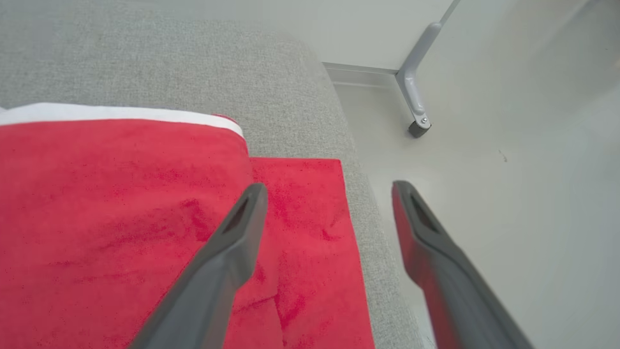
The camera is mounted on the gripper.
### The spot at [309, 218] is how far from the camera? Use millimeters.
about 218 millimeters

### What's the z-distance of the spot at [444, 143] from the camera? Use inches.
about 45.7 inches

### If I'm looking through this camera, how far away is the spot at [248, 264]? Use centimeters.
about 9.0 centimeters

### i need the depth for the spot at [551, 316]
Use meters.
about 0.863 meters

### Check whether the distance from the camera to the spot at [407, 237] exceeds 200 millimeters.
no

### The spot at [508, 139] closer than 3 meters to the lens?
yes

